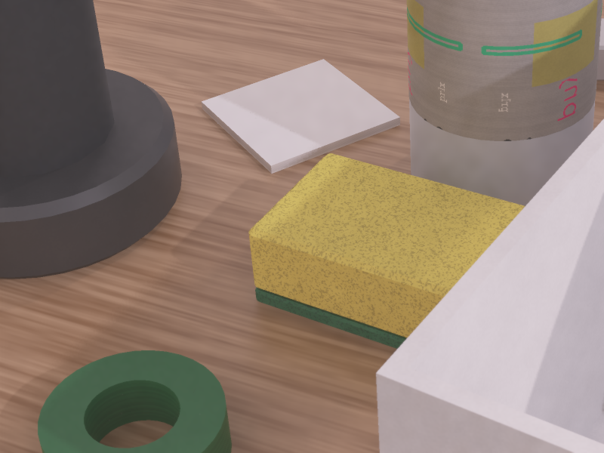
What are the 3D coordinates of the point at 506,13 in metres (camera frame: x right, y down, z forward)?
(0.075, -0.078, 0.488)

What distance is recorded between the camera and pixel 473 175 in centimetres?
53.3

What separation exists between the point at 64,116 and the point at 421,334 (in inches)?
10.06

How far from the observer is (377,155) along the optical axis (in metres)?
0.590

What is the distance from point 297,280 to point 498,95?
4.11 inches

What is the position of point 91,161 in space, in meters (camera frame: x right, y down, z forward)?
(-0.085, -0.026, 0.538)

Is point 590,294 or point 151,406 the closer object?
point 590,294

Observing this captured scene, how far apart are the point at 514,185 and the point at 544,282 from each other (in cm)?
17.4

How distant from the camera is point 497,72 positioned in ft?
1.648

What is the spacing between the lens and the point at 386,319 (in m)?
0.479

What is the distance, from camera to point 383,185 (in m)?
0.511

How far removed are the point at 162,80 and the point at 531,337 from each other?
336 mm

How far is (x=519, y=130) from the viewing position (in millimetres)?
517

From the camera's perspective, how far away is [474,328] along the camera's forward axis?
1.079ft

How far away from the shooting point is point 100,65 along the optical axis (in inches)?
21.25

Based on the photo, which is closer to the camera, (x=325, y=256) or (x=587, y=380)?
(x=587, y=380)

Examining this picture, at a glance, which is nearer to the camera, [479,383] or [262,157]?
[479,383]
